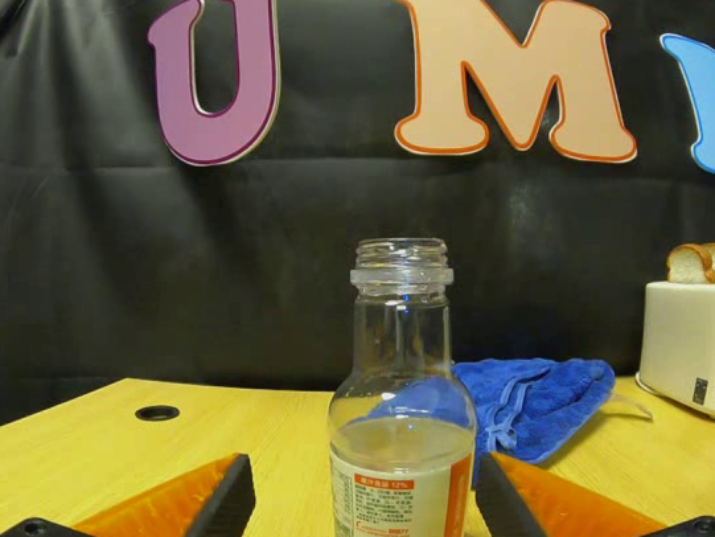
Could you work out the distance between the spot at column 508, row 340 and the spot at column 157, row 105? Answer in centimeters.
58.3 cm
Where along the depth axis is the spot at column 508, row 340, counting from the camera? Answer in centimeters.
49.9 cm
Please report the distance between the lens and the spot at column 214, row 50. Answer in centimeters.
48.5 cm
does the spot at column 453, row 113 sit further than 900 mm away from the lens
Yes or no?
No
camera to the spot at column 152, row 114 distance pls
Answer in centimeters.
49.4 cm
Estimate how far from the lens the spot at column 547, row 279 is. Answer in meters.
0.487 m
